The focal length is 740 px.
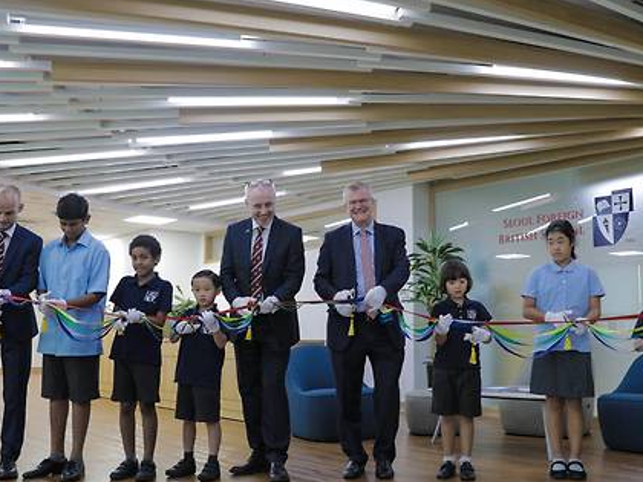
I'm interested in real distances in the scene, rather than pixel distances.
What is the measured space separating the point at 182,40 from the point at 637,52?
3.18m

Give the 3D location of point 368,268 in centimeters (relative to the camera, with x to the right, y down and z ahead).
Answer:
(27, 16, 425)

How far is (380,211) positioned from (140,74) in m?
5.13

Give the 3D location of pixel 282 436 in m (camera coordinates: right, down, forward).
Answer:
(-0.21, 1.08, 4.11)

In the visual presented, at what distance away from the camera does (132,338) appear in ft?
13.7

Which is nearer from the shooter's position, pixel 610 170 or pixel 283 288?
pixel 283 288

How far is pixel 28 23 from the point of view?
15.8ft

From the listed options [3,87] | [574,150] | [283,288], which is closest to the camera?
[283,288]

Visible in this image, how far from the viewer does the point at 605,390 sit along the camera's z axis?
7765mm

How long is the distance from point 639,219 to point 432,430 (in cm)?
323

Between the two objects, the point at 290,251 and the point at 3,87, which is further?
the point at 3,87

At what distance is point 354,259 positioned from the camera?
168 inches

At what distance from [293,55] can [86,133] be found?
3.08 meters

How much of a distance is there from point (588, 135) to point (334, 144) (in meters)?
2.57

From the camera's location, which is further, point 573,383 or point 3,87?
point 3,87

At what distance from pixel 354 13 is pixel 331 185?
218 inches

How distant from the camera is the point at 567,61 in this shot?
5.42m

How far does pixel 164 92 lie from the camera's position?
6199 mm

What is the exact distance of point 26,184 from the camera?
995 cm

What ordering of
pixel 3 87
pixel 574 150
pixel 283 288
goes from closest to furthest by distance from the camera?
pixel 283 288
pixel 3 87
pixel 574 150

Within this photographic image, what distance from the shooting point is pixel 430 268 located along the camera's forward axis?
9.01 metres

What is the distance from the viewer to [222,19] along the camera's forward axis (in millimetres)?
4610

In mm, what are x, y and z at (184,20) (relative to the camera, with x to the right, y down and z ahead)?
(-831, -1340, 4529)
